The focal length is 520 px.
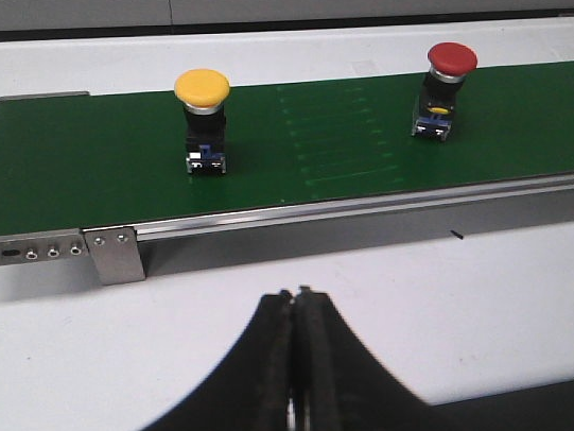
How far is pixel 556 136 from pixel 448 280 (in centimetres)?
16.2

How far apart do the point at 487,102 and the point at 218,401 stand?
47.5cm

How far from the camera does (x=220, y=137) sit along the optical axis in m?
0.38

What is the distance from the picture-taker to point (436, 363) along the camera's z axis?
1.290 feet

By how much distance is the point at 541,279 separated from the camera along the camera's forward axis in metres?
0.45

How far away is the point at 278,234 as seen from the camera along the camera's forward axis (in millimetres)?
462

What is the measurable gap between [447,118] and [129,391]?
0.32 m

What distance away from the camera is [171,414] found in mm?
70

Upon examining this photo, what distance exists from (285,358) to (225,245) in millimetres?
363

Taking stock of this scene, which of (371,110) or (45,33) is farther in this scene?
(45,33)

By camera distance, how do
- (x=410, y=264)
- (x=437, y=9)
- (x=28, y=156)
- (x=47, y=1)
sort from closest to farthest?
(x=28, y=156), (x=410, y=264), (x=47, y=1), (x=437, y=9)

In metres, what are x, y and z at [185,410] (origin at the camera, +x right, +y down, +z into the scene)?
(-0.014, 0.026, 0.072)

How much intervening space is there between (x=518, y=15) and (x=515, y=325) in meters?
0.51

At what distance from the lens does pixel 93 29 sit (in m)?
0.63

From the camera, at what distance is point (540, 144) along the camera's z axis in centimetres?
45.1

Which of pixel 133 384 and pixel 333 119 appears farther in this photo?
pixel 333 119

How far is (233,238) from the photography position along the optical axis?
1.495ft

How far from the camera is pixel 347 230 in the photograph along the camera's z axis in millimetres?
468

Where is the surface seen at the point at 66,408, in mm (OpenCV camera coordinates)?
(-149, 130, 358)

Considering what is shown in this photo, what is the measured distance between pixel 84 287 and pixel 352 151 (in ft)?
0.80

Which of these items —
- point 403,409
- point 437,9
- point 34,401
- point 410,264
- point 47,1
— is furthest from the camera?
point 437,9

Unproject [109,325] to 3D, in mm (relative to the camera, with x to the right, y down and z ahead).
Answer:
(-133, 83, 397)

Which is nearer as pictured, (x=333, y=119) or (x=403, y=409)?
(x=403, y=409)
